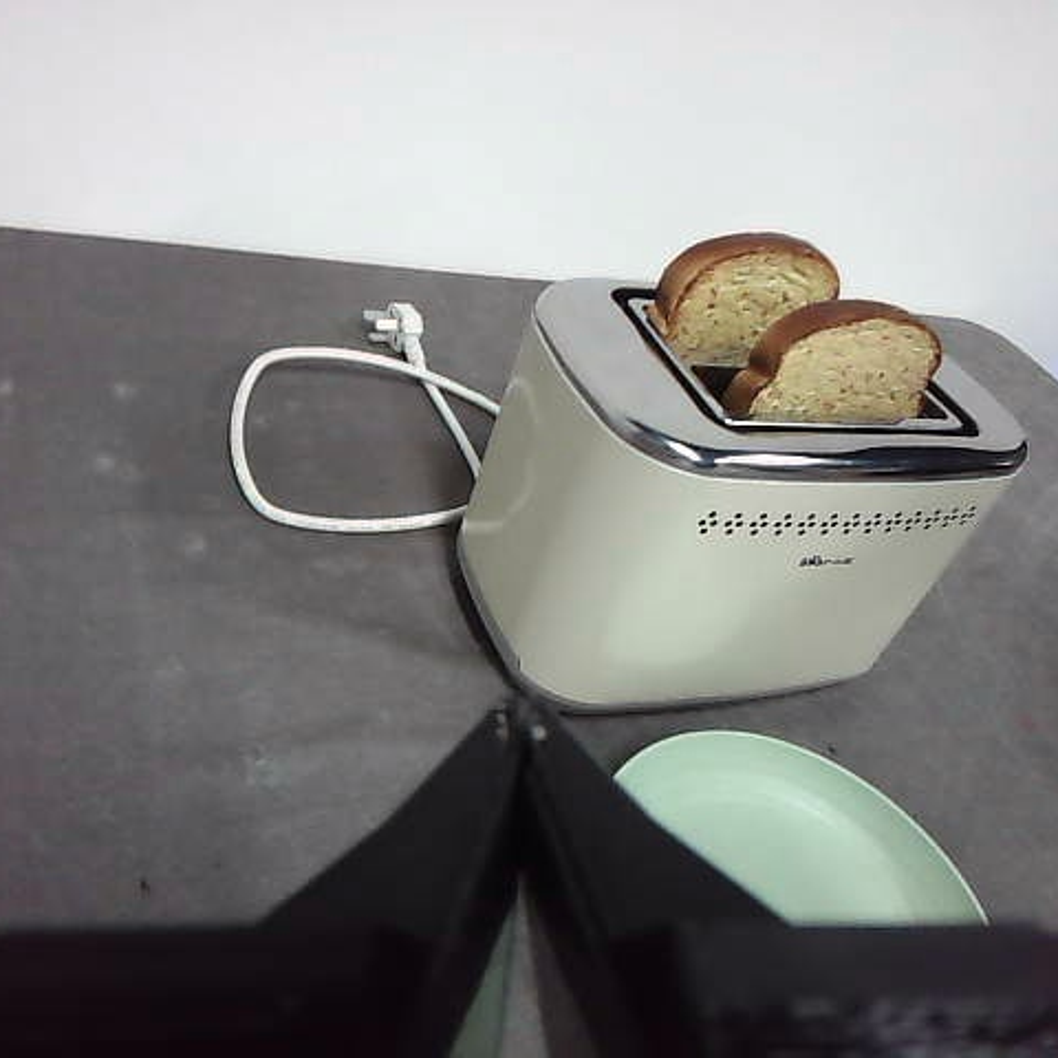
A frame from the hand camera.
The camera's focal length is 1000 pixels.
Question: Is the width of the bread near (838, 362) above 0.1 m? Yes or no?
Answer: No

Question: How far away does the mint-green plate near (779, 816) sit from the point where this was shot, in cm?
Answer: Somewhere near 49.6 cm.

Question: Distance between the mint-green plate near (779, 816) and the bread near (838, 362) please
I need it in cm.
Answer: Estimated: 22.3 cm.

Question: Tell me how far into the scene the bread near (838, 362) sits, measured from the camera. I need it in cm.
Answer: The camera is 44.7 cm from the bread near (838, 362).

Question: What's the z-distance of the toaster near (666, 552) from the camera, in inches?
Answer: Estimated at 17.2 in.

